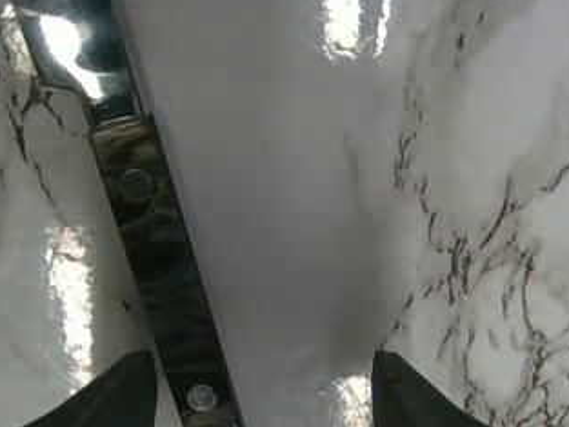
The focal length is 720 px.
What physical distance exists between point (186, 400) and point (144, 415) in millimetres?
16

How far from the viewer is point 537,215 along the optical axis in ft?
0.491

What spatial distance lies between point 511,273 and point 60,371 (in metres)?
0.099

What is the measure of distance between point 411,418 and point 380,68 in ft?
0.230

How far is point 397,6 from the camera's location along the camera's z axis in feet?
0.452

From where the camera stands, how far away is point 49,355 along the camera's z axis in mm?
151

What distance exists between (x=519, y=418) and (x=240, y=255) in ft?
0.249

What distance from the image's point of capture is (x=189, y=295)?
0.143 m

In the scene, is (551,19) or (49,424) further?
(551,19)

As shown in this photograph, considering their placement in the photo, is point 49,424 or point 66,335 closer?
point 49,424

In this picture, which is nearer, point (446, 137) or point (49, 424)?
point (49, 424)

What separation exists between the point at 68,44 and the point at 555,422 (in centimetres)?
13.4

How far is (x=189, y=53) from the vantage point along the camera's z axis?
13.7cm

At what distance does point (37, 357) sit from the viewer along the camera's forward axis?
15.1cm

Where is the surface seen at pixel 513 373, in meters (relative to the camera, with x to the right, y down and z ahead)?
(0.052, 0.036, 0.159)

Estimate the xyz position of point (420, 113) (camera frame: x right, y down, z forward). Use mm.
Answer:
(27, -20, 143)

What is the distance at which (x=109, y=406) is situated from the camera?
0.110 m

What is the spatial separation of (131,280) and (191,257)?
0.052 ft

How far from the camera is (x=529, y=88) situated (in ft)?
0.470

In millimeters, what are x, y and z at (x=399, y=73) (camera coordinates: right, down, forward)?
(22, -27, 141)

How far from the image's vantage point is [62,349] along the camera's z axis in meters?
0.150
